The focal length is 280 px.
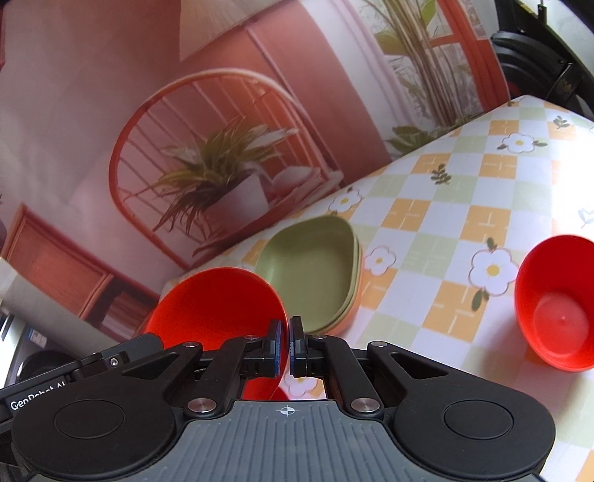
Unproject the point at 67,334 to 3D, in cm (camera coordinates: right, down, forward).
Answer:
(-109.0, 38.1, 103.6)

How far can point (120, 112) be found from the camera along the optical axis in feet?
1.211

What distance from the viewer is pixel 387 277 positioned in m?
0.303

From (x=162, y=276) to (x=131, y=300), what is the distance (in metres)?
0.123

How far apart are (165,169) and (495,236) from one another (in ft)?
1.751

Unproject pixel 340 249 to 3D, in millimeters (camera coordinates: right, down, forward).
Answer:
(66, -12, 326)

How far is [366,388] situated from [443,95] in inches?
25.21

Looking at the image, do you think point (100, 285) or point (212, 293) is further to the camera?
point (100, 285)

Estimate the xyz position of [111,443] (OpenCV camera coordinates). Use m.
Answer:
(-0.034, 0.037, 0.038)

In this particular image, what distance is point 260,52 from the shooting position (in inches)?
14.66

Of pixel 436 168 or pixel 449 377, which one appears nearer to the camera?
pixel 449 377

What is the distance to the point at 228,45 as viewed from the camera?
349 millimetres

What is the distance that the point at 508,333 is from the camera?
0.601ft

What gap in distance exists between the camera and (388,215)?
14.11 inches

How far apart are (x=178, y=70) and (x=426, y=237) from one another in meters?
0.452

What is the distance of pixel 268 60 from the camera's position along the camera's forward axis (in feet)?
1.265

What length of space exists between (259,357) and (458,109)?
26.26 inches

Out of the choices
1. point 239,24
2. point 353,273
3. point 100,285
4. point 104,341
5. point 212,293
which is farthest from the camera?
point 104,341

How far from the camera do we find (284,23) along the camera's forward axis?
342 millimetres

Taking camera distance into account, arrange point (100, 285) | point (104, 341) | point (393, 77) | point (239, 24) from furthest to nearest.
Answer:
point (104, 341) > point (100, 285) > point (393, 77) > point (239, 24)

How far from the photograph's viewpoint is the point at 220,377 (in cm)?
6.9

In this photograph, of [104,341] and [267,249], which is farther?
[104,341]

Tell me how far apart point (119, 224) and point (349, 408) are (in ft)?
1.941
